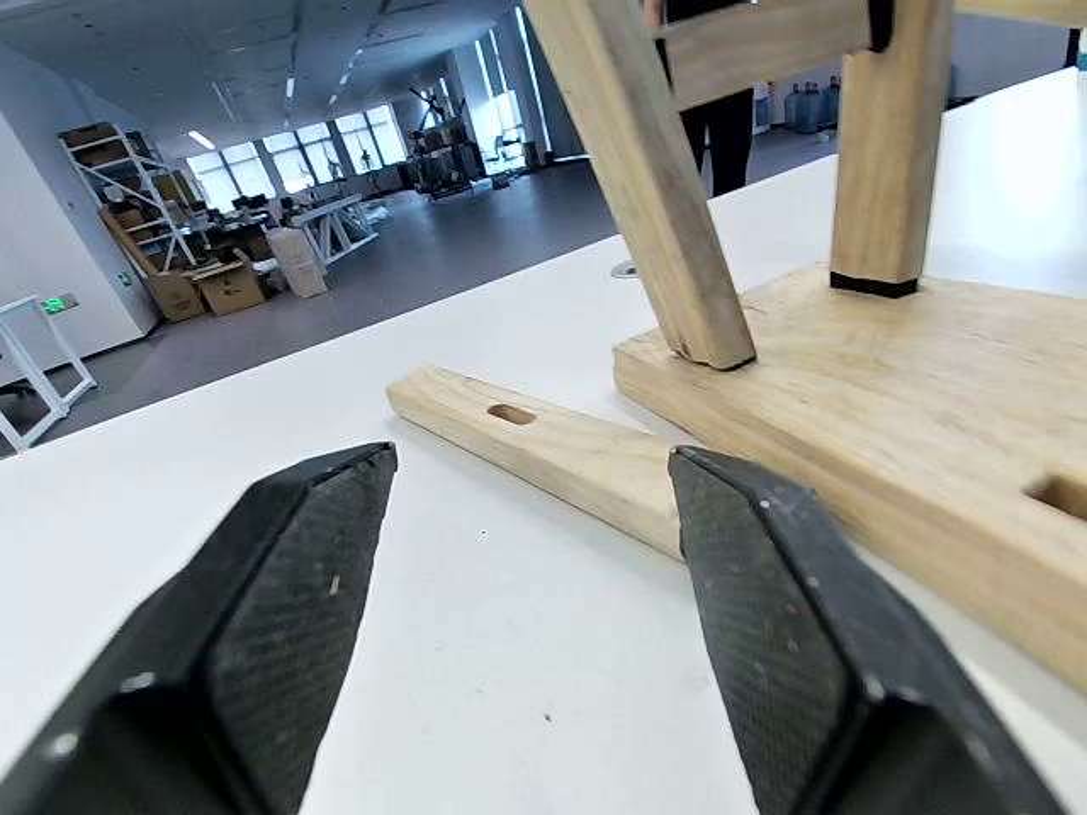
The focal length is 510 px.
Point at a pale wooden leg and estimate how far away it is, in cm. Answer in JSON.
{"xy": [602, 55], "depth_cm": 15.5}
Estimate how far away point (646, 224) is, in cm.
19.1
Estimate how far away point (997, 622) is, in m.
0.127
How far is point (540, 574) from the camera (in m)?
0.177
